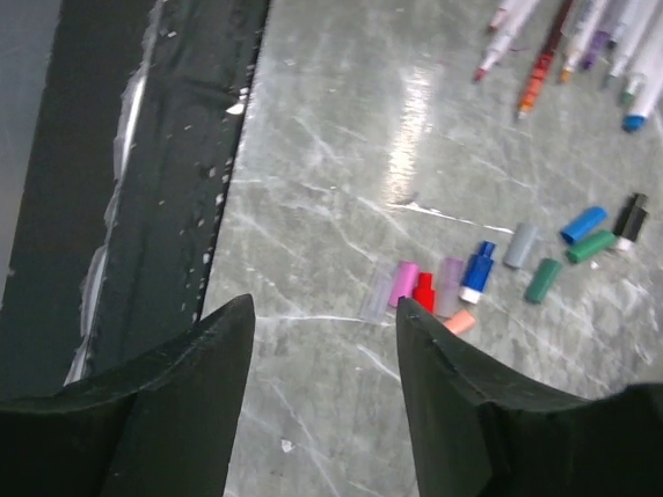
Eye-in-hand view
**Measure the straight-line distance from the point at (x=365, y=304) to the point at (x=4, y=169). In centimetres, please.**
Just about 23.6 cm.

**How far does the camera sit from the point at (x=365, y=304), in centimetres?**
The point at (x=365, y=304) sits about 29.7 cm away.

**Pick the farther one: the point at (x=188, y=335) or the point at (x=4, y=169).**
I'd go with the point at (x=4, y=169).

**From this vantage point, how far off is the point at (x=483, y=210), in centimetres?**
Close to 30.5 cm.

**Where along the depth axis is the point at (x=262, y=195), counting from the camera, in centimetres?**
Approximately 29.3 cm.

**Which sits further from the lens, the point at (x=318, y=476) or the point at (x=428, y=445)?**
The more distant is the point at (x=318, y=476).

